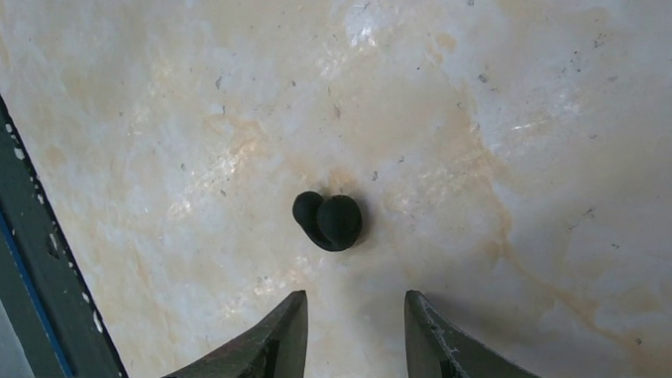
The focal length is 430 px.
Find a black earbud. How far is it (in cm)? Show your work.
Pixel: (328, 218)
Endpoints: (323, 248), (329, 198)
Size in the image = √((329 - 323)² + (248 - 198)²) = 50 px
Real size ≈ 1.9 cm
Distance from the camera = focal length · real size / size in the image = 430 · 1.9 / 50 = 16.3 cm
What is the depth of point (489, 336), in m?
0.140
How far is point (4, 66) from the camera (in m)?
0.273
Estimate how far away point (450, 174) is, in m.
0.136
